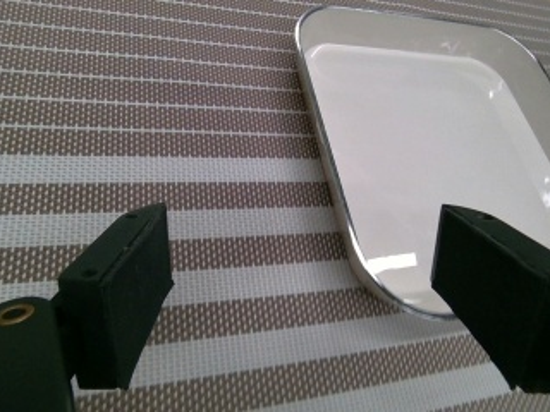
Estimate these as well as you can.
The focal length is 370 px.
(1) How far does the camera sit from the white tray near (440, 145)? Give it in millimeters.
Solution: Its depth is about 189 mm.
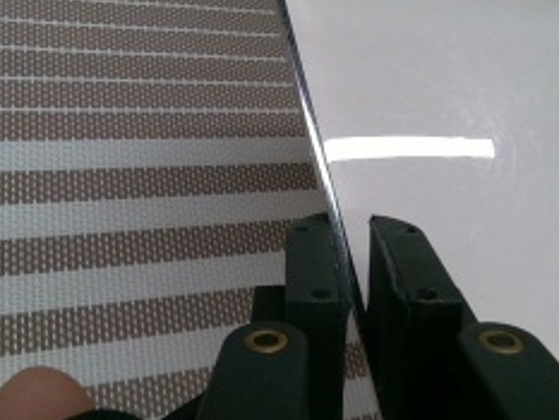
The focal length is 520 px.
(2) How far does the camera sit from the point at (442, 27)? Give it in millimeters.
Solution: Its depth is about 137 mm.
